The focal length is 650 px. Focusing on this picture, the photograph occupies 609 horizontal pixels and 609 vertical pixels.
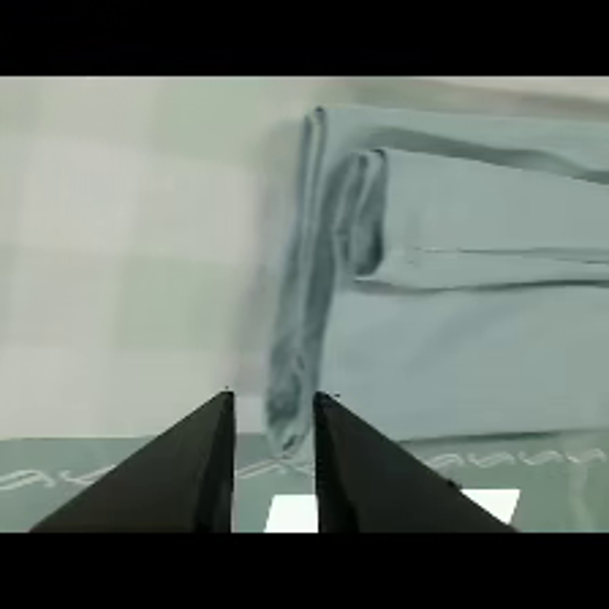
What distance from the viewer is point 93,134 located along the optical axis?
0.753ft

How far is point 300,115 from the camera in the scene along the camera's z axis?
0.251 meters

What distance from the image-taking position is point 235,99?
0.793ft

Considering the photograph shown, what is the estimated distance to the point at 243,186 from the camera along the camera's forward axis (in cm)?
25.3

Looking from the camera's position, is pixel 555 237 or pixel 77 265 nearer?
pixel 77 265

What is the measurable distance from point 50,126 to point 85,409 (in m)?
0.109

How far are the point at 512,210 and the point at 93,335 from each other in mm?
192

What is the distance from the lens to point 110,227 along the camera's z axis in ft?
0.794

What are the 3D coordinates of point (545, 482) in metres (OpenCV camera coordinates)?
(0.149, 0.095, 0.371)

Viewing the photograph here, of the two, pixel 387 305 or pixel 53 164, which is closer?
pixel 53 164

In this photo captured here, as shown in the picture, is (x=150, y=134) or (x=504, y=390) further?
(x=504, y=390)

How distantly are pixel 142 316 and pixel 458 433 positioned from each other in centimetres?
17.5

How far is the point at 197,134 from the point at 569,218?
7.19 inches

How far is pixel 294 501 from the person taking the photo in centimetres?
31.4

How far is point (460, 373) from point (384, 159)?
4.59 inches

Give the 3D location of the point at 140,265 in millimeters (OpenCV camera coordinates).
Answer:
(-55, -19, 250)

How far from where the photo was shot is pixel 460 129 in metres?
0.275

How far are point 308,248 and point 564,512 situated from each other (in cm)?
24.1

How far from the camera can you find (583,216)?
1.024 ft

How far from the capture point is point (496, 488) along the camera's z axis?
359mm

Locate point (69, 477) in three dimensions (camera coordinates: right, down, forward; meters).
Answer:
(-0.088, 0.067, 0.269)
